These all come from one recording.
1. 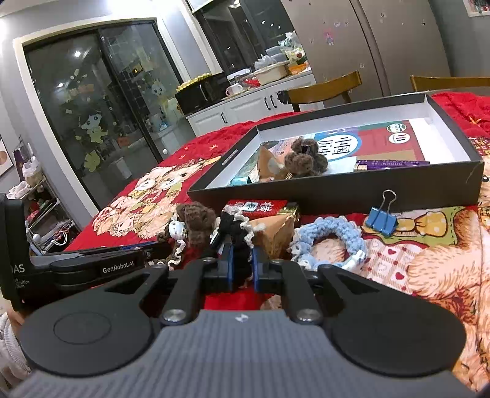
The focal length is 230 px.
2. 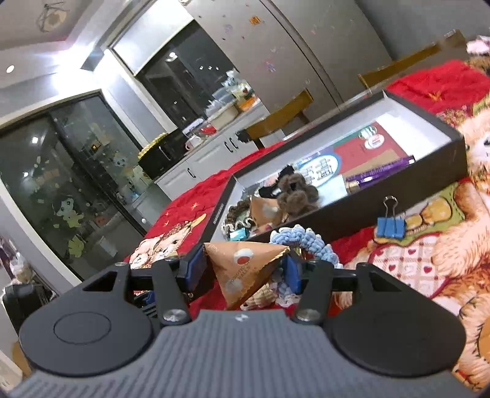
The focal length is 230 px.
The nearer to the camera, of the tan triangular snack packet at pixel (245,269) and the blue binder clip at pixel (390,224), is the tan triangular snack packet.
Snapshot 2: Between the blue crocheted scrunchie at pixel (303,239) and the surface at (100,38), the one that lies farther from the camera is the surface at (100,38).
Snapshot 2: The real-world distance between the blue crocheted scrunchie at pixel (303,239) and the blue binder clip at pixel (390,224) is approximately 3 inches.
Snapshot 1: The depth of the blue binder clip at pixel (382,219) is 6 inches.
